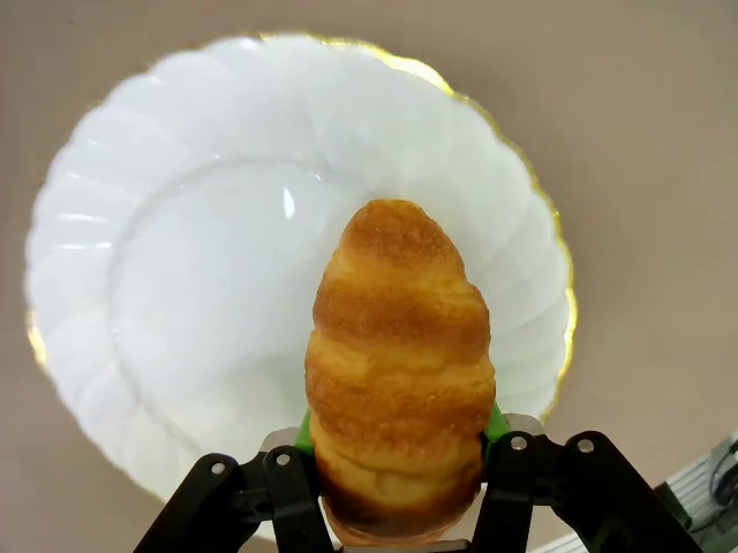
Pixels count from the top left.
depth gap the surface at x=473, y=240 vs the surface at x=198, y=468: 0.039 m
the surface at x=491, y=68 distance to camera: 0.123 m
farther one between the surface at x=280, y=248 and the surface at x=306, y=448: the surface at x=280, y=248
real distance the surface at x=198, y=468 to the surface at x=420, y=243: 0.081 m
